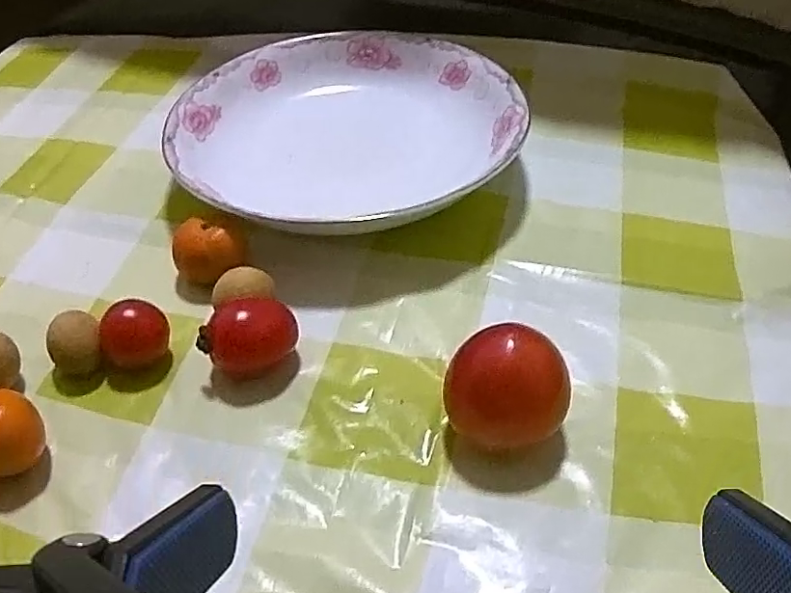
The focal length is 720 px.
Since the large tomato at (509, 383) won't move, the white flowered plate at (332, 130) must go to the right in the image to meet it.
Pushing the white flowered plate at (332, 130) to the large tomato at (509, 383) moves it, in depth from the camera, closer
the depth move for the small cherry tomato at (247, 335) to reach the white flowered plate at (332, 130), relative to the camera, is farther
